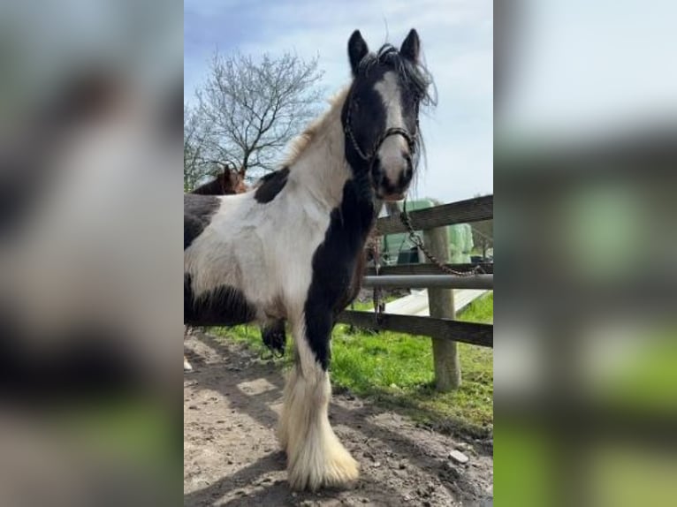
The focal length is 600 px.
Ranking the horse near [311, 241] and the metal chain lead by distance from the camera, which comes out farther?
metal chain lead
